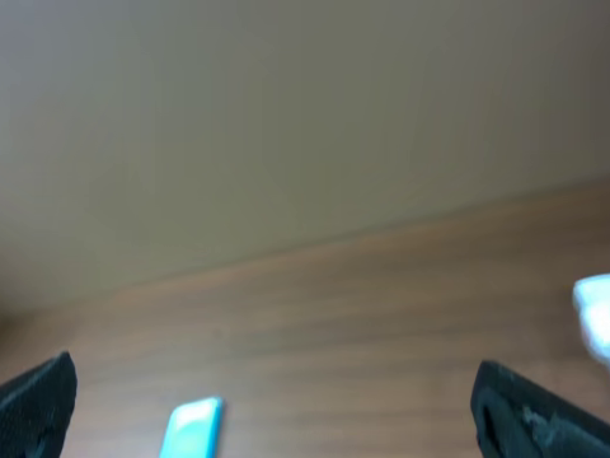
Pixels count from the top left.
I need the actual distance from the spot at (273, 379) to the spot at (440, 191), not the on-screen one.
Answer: The distance is about 369 millimeters.
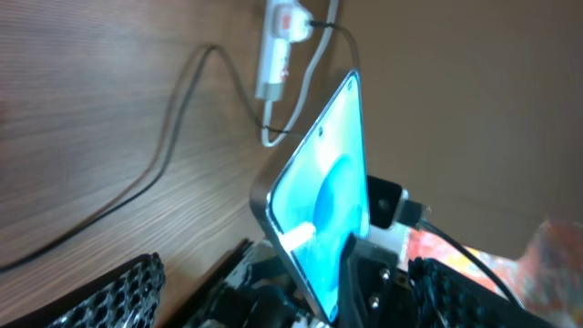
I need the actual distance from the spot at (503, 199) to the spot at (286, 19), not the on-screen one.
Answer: The distance is about 729 millimeters.
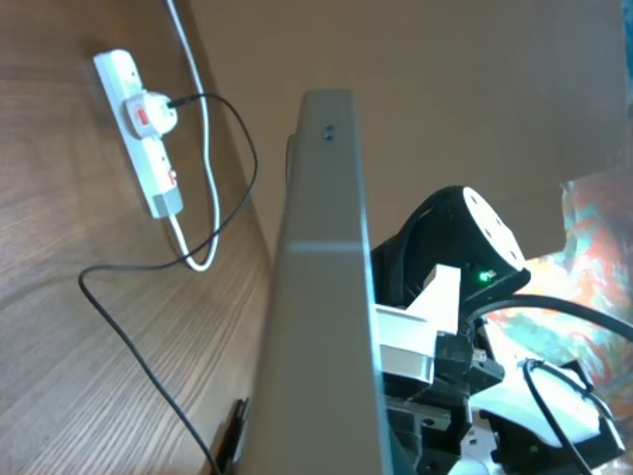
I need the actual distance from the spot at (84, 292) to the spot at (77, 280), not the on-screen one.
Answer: The distance is about 12 millimeters.
